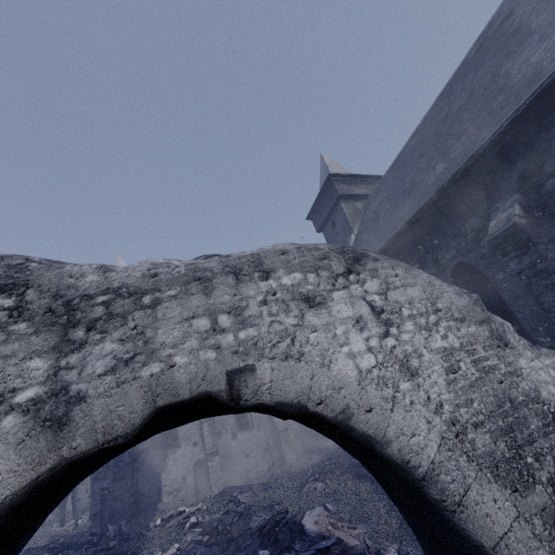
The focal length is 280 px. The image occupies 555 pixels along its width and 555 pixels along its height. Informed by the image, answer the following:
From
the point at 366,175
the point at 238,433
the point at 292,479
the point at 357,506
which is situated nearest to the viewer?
the point at 357,506

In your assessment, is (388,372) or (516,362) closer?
(388,372)

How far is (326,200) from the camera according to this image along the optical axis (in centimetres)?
1892

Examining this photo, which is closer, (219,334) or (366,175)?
(219,334)

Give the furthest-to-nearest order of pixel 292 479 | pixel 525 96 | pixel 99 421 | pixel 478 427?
1. pixel 292 479
2. pixel 525 96
3. pixel 478 427
4. pixel 99 421

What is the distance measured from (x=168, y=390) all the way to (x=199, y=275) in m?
0.73

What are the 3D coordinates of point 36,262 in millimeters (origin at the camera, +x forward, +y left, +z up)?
(1771, 1536, 97)

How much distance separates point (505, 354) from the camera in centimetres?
188

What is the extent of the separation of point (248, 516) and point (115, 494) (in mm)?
10404

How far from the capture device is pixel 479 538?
53.1 inches

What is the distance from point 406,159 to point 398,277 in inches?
529

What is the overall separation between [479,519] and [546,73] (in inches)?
326

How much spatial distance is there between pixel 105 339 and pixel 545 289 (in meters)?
7.26

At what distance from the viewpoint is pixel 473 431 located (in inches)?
62.1

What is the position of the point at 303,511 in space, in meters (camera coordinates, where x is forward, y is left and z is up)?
(6.81, -0.65, -5.73)

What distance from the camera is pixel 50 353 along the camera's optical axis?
151cm

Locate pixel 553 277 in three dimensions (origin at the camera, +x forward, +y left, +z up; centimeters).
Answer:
(525, -523, -1)

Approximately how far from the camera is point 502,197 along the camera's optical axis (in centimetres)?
687

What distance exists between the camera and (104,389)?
1.44 m

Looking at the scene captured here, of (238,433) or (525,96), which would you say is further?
(238,433)

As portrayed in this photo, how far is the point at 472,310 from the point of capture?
2002 mm

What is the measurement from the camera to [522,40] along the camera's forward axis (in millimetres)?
7398

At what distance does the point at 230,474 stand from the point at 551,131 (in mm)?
20046
